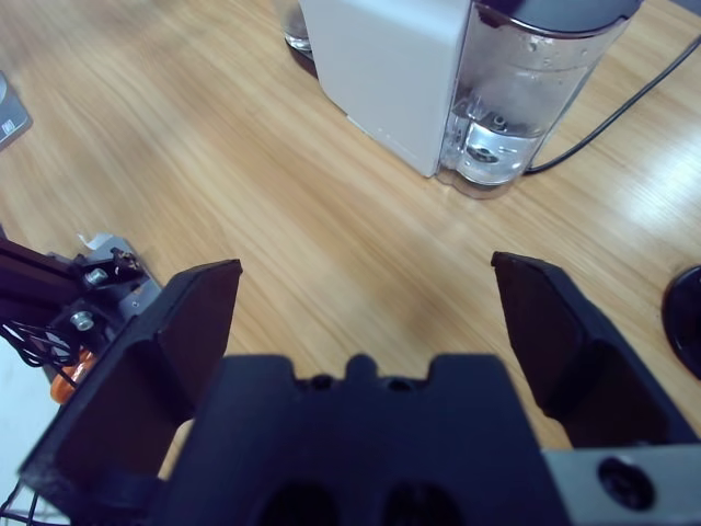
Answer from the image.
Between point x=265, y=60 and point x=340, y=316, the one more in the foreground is point x=340, y=316.
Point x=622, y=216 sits 305 mm from the camera.
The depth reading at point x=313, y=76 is 397 mm.
